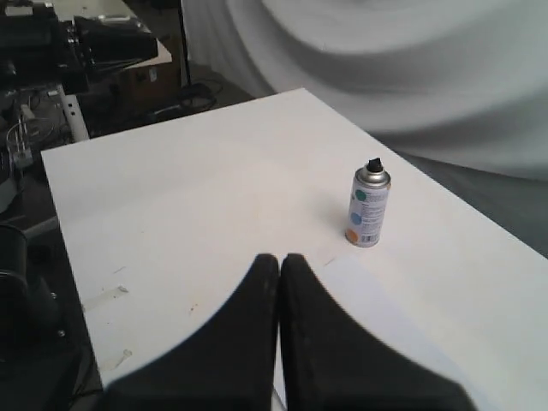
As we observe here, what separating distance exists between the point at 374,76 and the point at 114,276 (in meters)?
0.886

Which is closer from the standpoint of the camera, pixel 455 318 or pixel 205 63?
pixel 455 318

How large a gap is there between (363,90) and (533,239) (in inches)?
24.25

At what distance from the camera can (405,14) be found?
3.443ft

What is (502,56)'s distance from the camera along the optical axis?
87.9 centimetres

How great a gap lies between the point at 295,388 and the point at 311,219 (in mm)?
758

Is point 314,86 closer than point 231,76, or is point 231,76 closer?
point 314,86

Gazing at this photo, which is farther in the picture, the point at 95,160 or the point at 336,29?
the point at 336,29

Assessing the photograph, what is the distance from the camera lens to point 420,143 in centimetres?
115.6

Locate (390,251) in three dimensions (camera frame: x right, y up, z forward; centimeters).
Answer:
(20.6, -11.1, 74.5)

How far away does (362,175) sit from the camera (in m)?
0.690

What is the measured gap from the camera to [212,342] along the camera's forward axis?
0.232 ft

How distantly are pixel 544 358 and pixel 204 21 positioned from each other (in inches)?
87.78

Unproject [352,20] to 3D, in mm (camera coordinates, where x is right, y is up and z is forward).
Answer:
(242, 513, 1301)

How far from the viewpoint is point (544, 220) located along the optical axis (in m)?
0.963

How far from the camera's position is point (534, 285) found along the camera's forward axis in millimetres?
681

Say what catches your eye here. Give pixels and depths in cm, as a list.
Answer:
- spray can (368,206): 69.4 cm
- paper (377,321): 63.1 cm

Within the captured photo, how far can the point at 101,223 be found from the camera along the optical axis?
0.822 metres
